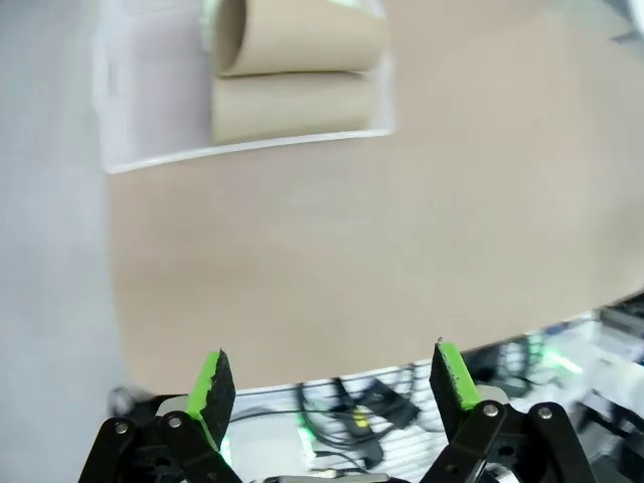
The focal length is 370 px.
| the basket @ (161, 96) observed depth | 36.5 cm |
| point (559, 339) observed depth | 78.6 cm |
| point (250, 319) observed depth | 42.9 cm |
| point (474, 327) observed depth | 52.0 cm |
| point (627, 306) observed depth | 170.0 cm |
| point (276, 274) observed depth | 42.9 cm |
